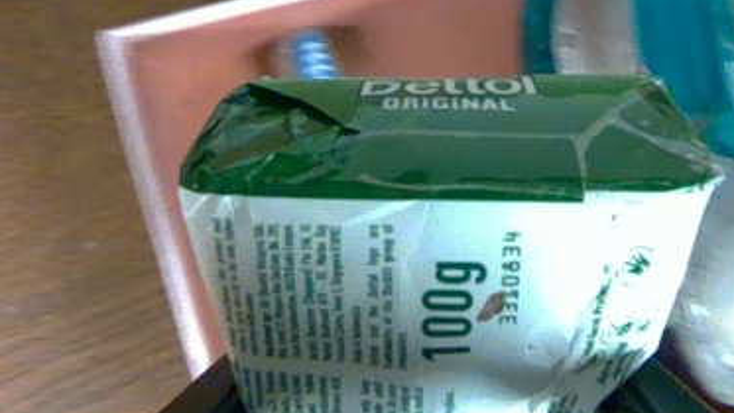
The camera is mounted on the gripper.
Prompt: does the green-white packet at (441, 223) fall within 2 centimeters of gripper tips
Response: nope

